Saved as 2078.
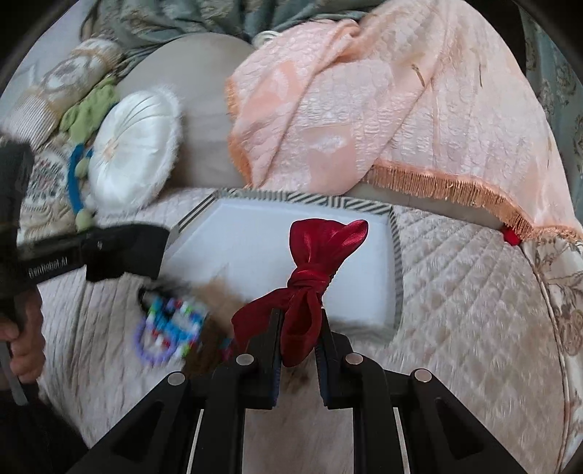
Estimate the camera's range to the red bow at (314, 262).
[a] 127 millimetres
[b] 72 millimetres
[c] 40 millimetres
[a]
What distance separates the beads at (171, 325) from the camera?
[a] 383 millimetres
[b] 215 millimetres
[b]
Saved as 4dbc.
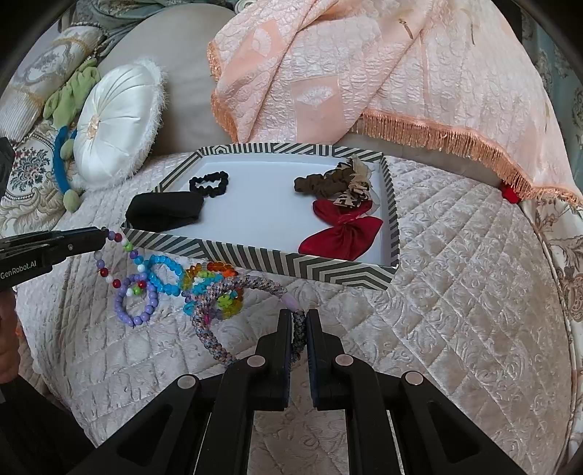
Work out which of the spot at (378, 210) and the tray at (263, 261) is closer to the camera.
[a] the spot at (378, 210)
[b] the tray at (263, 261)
[b]
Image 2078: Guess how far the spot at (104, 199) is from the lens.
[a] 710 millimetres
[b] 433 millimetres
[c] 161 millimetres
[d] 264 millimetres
[b]
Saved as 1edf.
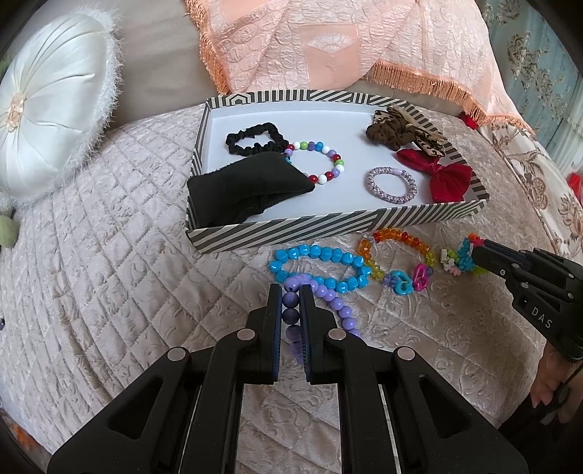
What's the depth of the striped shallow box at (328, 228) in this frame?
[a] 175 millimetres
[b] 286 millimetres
[a]
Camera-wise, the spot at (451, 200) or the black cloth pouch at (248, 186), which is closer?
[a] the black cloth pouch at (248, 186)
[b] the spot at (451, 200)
[a]
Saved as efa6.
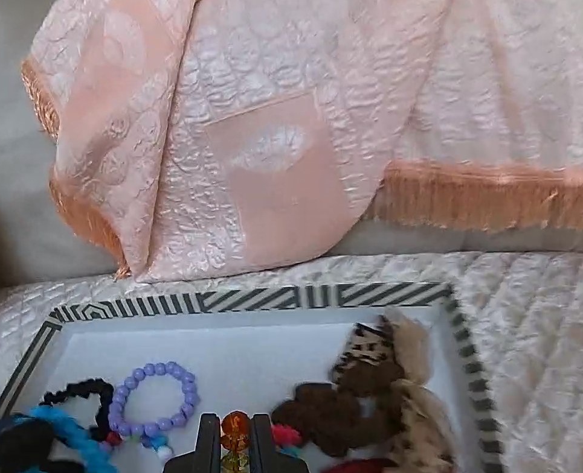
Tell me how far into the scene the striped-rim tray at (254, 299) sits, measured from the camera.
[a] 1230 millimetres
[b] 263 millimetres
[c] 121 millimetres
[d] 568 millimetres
[b]
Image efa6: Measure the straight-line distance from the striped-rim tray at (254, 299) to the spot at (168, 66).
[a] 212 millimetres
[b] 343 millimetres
[a]
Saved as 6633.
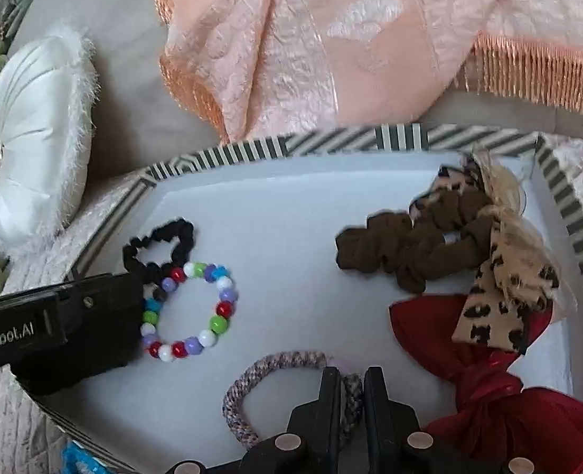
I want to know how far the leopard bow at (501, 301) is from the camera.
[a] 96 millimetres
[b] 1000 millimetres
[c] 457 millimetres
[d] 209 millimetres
[a]
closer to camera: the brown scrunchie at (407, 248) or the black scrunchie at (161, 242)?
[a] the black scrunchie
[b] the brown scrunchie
[b]
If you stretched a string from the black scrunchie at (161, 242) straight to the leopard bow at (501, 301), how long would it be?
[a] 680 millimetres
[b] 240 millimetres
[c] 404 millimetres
[b]
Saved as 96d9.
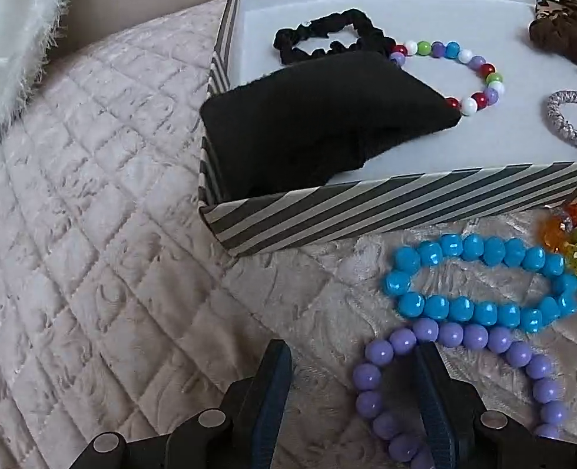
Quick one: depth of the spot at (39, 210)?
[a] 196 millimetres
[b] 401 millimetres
[a]
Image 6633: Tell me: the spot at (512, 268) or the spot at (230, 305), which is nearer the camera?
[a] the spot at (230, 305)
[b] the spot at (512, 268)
[b]
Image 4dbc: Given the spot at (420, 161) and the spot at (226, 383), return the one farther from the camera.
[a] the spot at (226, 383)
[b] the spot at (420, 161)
[b]
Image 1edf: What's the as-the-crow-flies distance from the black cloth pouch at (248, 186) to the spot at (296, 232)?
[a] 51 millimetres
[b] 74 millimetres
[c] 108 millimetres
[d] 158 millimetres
[a]
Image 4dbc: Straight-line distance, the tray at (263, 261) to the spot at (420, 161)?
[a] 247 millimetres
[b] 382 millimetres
[b]
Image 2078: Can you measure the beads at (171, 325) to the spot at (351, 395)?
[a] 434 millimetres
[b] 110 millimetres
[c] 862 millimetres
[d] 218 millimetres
[d]
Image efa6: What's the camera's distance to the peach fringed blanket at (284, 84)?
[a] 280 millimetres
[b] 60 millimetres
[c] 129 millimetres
[a]
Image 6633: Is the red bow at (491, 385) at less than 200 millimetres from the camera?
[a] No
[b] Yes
[b]
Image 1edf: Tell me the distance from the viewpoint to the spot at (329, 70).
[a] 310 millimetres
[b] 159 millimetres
[a]
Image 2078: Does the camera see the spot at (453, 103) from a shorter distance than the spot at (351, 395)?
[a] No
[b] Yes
[a]
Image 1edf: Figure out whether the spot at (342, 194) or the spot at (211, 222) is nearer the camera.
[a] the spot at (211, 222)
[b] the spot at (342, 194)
[a]
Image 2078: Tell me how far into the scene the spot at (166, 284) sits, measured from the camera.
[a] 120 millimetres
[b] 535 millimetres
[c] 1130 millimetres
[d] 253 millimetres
[d]
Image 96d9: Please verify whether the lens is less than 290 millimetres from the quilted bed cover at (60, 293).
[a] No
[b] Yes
[b]
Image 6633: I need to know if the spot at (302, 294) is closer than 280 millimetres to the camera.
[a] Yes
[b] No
[a]
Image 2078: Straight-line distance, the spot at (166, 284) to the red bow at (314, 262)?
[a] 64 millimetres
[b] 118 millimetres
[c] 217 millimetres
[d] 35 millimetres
[c]
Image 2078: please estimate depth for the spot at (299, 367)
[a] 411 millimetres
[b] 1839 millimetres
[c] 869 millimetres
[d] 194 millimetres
[d]
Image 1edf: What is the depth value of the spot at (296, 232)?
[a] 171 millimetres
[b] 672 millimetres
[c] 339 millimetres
[a]
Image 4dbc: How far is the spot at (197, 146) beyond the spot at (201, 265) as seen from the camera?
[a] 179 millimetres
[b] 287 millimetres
[b]
